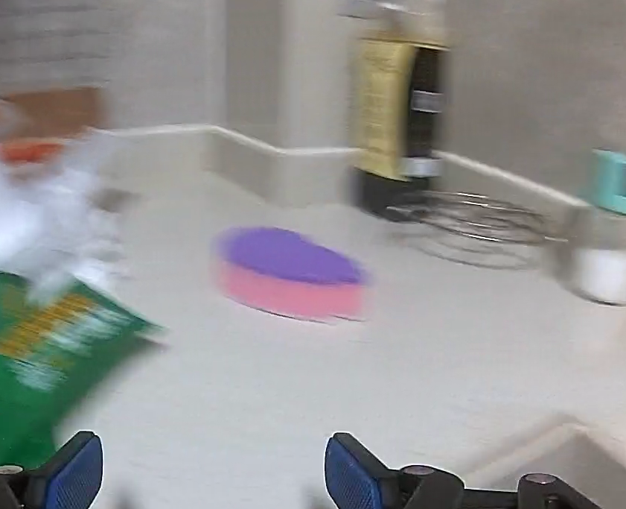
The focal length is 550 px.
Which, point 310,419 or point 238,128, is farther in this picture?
point 238,128

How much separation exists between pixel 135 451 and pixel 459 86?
0.532 m

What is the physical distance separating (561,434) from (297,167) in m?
0.398

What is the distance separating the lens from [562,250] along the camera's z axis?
0.492 m

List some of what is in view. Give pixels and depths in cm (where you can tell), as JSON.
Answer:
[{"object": "tan label", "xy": [394, 103], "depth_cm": 52.2}, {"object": "teal cap", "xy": [622, 184], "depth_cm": 38.7}, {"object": "wire trivet", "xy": [467, 224]}]

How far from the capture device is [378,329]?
34.3 centimetres

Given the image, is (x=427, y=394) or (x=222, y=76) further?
(x=222, y=76)

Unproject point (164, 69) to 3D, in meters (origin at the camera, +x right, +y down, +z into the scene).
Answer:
(-0.181, -0.240, 0.668)

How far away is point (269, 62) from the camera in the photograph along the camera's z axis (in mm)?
575

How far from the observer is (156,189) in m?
0.622

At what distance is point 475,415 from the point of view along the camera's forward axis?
10.47 inches

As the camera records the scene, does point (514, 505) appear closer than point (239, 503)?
Yes

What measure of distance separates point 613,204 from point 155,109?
1.777 ft

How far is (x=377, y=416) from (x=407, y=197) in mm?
326

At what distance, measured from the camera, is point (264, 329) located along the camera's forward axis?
0.333 metres

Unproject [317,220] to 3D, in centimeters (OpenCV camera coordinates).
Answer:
(0.5, -3.3, 54.3)

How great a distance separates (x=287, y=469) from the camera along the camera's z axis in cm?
21.8

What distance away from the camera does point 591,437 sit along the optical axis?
0.805 ft
